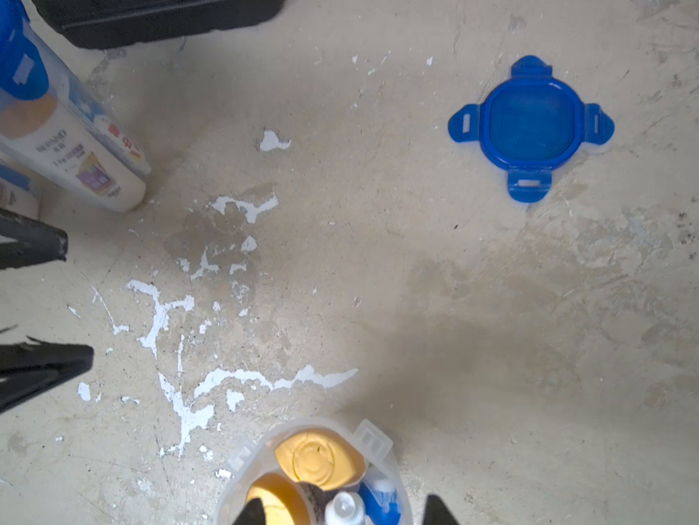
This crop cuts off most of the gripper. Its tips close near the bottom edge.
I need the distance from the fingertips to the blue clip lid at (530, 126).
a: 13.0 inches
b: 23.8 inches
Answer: a
